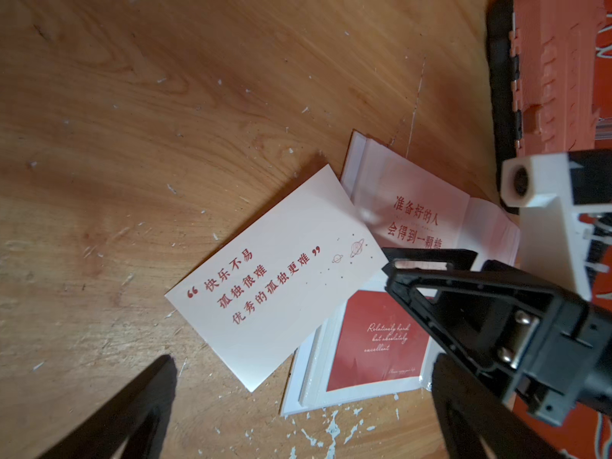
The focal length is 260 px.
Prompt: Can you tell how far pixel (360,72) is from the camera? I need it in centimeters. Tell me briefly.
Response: Close to 21.5 centimetres.

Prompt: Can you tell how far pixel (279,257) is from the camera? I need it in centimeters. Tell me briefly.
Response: Close to 20.1 centimetres.

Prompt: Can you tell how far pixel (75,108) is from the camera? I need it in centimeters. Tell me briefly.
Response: Close to 12.5 centimetres.

